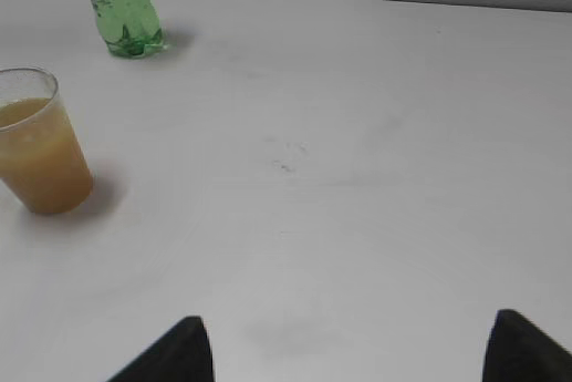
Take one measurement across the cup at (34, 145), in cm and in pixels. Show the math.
Physical size ≈ 11.2 cm
Edges: (7, 70), (58, 212)
Apparent size = sqrt((58 - 7)^2 + (212 - 70)^2) = 151 px
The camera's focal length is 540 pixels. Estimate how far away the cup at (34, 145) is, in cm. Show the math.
Depth = focal length * physical size / apparent size = 540 * 11.2 / 151 = 40.1 cm
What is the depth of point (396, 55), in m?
0.56
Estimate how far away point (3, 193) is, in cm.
44.7
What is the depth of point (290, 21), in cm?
61.1
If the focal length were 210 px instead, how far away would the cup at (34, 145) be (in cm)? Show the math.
Depth = focal length * physical size / apparent size = 210 * 11.2 / 151 = 15.6 cm
